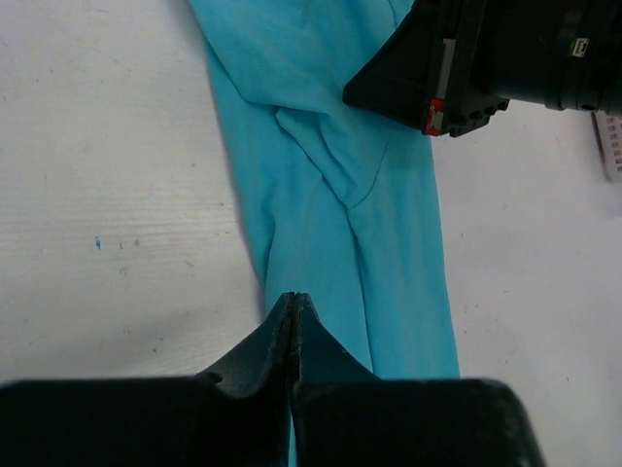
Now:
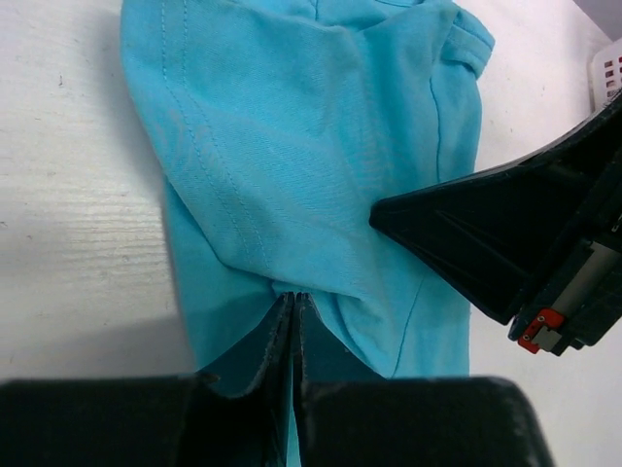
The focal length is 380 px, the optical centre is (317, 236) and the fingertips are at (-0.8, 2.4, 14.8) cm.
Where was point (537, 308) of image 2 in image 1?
[428, 101]
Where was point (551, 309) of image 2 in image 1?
[435, 98]
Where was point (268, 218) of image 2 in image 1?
[267, 65]
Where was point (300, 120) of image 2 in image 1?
[286, 13]
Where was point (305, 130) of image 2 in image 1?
[292, 23]
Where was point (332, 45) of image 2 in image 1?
out of view
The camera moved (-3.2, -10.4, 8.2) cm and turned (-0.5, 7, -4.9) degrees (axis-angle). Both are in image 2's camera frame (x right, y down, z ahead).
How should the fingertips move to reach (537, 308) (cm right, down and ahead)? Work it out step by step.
In image 1: (428, 101)
Lens distortion: small
With the camera's turn undone = (428, 101) rotated by (0.5, -7, 4.9) degrees = (390, 109)
Disparity in y = 109 - 308 = -199 px
Pixels from centre = 109 - 236 = -127 px
Depth = (focal length * move down - pixels from centre * move ahead) / disparity = (380 * (-10.4) - (-127) * 8.2) / (-199) = (-3952 - (-1041.4)) / (-199) = -2910.6 / (-199) = 14.6 cm
Right of the camera ~ 8.6 cm
Down from the camera ~ 2.8 cm
From the fingertips = (right, down, depth) - fingertips = (8.6, 2.8, 14.6) - (-0.8, 2.4, 14.8) = (9.4, 0.4, -0.2) cm
Between the fingers? no
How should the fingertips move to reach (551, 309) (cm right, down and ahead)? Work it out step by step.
In image 1: (435, 98)
Lens distortion: small
With the camera's turn undone = (435, 98) rotated by (0.5, -7, 4.9) degrees = (397, 107)
Disparity in y = 107 - 309 = -202 px
Pixels from centre = 107 - 236 = -129 px
Depth = (focal length * move down - pixels from centre * move ahead) / disparity = (380 * (-10.4) - (-129) * 8.2) / (-202) = (-3952 - (-1057.8)) / (-202) = -2894.2 / (-202) = 14.3 cm
Right of the camera = (x - centre x) * depth / focal length = (551 - 317) * 14.3 / 380 = 8.8 cm
Down from the camera = (y - centre y) * depth / focal length = (309 - 236) * 14.3 / 380 = 2.7 cm
From the fingertips = (right, down, depth) - fingertips = (8.8, 2.7, 14.3) - (-0.8, 2.4, 14.8) = (9.6, 0.3, -0.5) cm
Between the fingers? no
